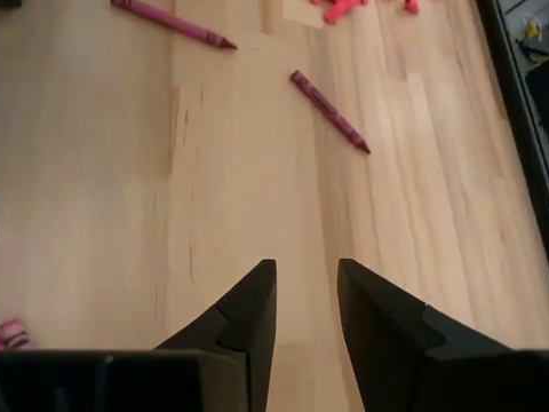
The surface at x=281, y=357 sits 23.2 centimeters from the camera.
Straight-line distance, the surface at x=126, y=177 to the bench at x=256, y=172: 8.7 centimeters.
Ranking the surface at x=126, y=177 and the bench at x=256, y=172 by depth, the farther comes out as the bench at x=256, y=172.
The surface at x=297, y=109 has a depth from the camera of 29.9 centimeters.
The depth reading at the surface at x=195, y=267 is 22.6 centimeters.
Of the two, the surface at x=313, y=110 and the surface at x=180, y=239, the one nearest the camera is the surface at x=180, y=239.
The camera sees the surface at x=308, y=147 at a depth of 29.2 centimeters.
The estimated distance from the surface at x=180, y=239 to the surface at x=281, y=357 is 9.7 centimeters.
